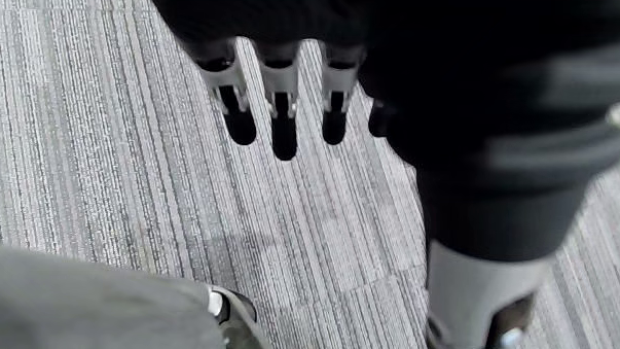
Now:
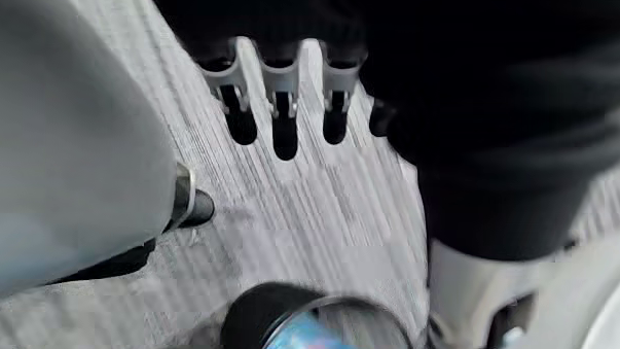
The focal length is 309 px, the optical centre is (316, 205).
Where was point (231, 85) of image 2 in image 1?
on the gripper
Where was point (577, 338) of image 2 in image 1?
out of view
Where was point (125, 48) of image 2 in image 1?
[190, 128]
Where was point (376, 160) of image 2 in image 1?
hidden
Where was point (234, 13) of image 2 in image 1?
on the gripper
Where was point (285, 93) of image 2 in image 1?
on the gripper
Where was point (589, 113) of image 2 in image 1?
on the gripper
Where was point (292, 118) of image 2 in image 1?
on the gripper
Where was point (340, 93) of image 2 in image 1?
on the gripper
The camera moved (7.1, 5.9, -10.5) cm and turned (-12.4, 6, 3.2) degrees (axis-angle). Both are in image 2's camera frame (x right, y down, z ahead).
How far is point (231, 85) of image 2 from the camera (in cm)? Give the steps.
In image 1: it moves with the camera, so can't triangulate
Estimated depth ≈ 13.0 cm
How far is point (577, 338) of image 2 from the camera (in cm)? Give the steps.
In image 1: out of view, so can't triangulate
Estimated depth ≈ 44.5 cm
